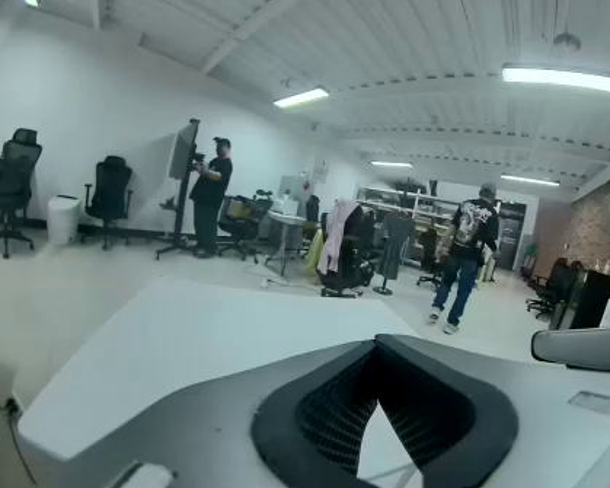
The vector from the table @ (188, 334) to the point at (539, 104) has a length of three hundred thirty-seven centimetres.
The table @ (188, 334) sits forty-seven centimetres from the camera.
From the viewpoint of this photo, the point at (389, 83) is two hundred twenty-three centimetres away.
The distance separating the point at (389, 83) and the point at (268, 126) is roughly two hundred thirty-six centimetres.
Looking through the camera, the point at (539, 104) is about one hundred twenty-four centimetres away.
The 3D distance between the point at (396, 267) and the point at (240, 126) comes to three hundred forty-two centimetres.
